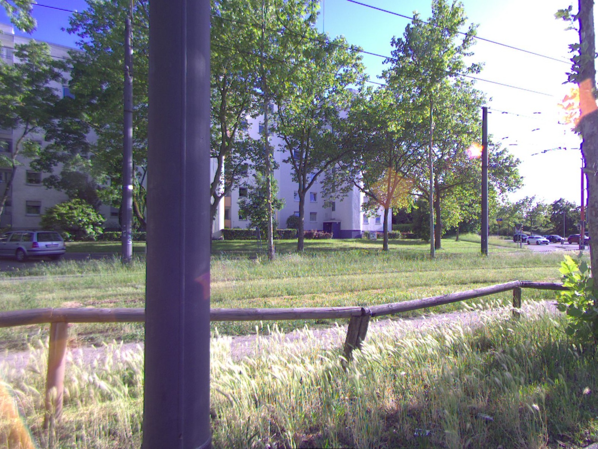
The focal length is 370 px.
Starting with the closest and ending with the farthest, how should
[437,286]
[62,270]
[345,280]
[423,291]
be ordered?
[423,291] < [437,286] < [345,280] < [62,270]

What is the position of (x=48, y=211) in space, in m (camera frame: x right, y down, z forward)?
(-21.65, -1.01, 33.52)

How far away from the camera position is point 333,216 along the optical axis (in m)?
53.7

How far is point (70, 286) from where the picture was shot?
349 inches

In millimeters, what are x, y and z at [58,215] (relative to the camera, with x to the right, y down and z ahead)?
(-20722, -745, 33351)

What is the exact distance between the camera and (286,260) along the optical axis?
15.2m

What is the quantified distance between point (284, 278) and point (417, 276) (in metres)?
3.90

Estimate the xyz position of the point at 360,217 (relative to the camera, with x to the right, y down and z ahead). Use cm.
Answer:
(970, -100, 5764)

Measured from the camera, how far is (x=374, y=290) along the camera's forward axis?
8.25 metres

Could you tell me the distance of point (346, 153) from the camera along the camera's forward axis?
30776mm

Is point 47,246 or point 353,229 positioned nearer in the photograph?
point 47,246

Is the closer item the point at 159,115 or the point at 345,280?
the point at 159,115

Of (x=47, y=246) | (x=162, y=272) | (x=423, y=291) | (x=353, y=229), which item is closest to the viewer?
(x=423, y=291)

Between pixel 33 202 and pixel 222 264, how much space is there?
112 ft

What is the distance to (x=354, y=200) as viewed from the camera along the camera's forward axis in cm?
5169

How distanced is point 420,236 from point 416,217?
260cm

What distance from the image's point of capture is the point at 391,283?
30.7 ft

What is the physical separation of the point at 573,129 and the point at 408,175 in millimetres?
33304

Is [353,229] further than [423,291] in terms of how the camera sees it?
Yes

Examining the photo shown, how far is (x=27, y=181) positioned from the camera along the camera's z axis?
36.5 metres

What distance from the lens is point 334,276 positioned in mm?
11014

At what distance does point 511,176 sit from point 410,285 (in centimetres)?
2770

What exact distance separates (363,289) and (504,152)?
28838 millimetres
